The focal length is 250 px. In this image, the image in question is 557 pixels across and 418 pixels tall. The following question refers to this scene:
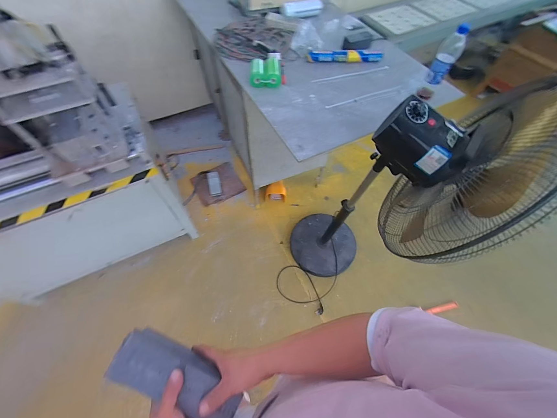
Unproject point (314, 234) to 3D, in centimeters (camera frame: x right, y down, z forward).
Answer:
(23.9, 16.8, 162.8)

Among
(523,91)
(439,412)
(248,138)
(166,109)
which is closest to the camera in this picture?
(439,412)

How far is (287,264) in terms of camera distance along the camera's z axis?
5.107 feet

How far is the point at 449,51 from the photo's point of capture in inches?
30.23

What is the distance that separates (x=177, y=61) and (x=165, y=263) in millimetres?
1473

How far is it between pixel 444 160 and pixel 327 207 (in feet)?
4.33

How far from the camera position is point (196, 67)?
6.260ft

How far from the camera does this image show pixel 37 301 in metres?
1.35

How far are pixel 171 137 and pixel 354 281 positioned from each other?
181.8 cm

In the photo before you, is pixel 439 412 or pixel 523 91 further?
pixel 523 91

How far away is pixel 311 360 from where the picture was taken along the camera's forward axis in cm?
41.0

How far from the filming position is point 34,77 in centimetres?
71.0

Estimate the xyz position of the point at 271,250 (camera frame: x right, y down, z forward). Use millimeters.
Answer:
(-43, 267, 1590)

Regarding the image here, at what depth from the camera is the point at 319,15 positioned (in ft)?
3.90

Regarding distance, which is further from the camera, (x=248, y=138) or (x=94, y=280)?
(x=94, y=280)

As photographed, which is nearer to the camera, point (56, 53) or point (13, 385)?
point (56, 53)

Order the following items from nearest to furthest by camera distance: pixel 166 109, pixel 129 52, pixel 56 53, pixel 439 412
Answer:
pixel 439 412
pixel 56 53
pixel 129 52
pixel 166 109

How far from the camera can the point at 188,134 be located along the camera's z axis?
2.14m

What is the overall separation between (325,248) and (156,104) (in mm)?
1658

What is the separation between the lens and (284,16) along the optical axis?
1.14 metres

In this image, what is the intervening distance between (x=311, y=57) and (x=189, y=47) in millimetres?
1270

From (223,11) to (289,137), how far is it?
92.6cm

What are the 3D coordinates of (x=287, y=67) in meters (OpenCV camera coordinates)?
(0.036, -0.575, 0.998)
